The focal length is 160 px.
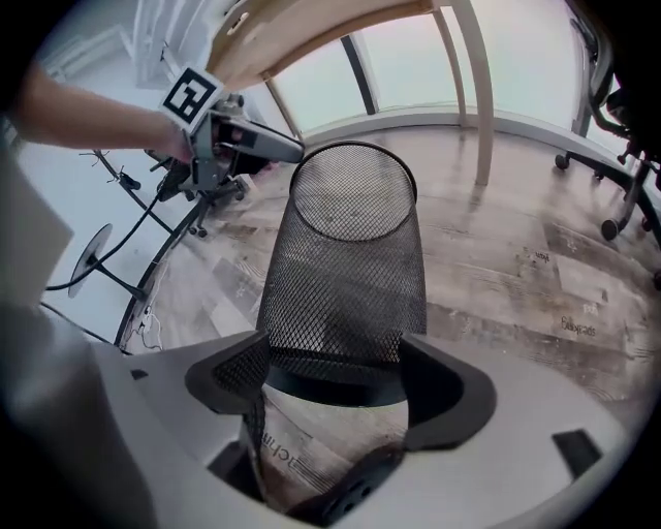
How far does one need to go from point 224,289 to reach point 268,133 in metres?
0.540

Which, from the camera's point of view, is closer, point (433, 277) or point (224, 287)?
point (433, 277)

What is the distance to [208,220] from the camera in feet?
3.920

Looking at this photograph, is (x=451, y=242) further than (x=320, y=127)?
No

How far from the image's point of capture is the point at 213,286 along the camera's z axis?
0.547m

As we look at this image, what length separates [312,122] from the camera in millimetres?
1339

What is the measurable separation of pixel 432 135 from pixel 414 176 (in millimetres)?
468

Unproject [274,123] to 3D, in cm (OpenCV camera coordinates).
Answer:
(-63.3, -148.9, 132.3)

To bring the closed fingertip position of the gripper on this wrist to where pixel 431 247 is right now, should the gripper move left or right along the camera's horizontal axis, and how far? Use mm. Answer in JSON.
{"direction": "right", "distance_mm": 223}

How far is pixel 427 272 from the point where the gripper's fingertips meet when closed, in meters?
0.266

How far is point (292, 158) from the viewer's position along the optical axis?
0.179 metres

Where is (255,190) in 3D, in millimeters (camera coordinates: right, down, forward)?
(-561, -509, 1023)

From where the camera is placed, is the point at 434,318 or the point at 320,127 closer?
the point at 434,318

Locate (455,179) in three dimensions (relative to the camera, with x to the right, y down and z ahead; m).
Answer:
(0.395, -0.259, 0.391)

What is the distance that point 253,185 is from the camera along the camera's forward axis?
1.034m

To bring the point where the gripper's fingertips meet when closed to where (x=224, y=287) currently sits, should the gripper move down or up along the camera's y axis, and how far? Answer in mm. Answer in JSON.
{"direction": "down", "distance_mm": 48}

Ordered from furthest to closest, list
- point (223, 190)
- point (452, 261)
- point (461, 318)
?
1. point (223, 190)
2. point (452, 261)
3. point (461, 318)

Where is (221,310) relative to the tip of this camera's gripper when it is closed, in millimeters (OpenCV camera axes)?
(-364, 115, 341)

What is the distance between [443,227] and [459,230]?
3.7 cm

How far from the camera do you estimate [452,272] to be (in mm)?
263

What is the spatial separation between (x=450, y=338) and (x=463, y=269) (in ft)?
0.452

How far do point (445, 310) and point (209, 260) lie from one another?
0.973 m

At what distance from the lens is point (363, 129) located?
0.965 m

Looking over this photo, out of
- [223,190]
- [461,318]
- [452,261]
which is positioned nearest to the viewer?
[461,318]

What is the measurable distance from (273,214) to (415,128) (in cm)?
99.5

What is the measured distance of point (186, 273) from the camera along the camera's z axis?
0.779 meters

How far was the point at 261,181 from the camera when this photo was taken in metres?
1.122
